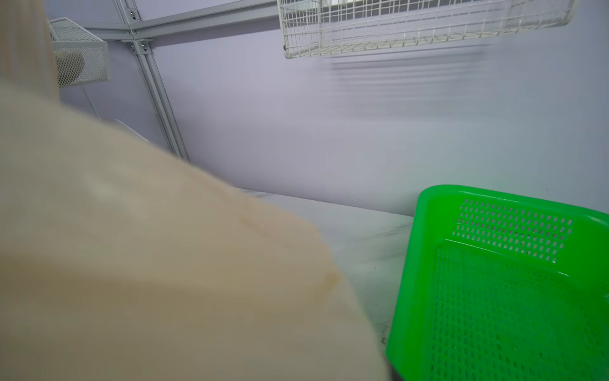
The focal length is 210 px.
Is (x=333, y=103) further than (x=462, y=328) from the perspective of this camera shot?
Yes

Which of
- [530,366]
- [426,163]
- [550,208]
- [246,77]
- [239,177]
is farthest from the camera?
[239,177]

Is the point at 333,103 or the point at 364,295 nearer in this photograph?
the point at 364,295

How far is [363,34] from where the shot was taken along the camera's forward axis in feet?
1.179

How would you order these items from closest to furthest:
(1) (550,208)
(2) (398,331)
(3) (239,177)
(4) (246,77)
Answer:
(2) (398,331) < (1) (550,208) < (4) (246,77) < (3) (239,177)

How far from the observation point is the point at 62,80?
35.0cm

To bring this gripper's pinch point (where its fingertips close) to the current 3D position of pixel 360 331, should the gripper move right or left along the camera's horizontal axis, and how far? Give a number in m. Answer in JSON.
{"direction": "right", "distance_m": 0.078}

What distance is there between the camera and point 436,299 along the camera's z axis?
0.313 metres

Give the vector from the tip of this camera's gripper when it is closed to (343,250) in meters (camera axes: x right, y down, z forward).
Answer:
(0.083, 0.067, 0.315)

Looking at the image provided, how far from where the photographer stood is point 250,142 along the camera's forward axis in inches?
22.50

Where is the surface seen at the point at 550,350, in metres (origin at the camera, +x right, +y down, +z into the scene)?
(0.296, 0.184, 0.252)

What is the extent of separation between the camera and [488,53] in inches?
12.69

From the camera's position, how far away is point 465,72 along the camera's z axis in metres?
0.343

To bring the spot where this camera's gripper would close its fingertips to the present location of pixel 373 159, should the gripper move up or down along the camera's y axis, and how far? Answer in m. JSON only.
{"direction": "up", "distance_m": 0.101}

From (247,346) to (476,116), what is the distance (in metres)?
0.462

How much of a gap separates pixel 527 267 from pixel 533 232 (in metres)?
0.053

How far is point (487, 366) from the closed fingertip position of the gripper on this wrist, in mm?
302

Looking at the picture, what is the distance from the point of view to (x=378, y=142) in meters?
0.445

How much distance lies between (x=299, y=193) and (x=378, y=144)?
24.0 cm

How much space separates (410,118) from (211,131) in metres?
0.507

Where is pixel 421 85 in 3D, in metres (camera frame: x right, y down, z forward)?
(0.210, -0.162, 0.373)

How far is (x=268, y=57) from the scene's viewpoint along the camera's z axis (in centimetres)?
44.9

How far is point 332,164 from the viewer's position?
509 millimetres

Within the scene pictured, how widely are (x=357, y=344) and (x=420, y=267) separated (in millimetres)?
237

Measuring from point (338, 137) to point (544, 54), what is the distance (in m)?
0.322

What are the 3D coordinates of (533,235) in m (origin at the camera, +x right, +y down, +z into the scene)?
(0.368, 0.076, 0.336)
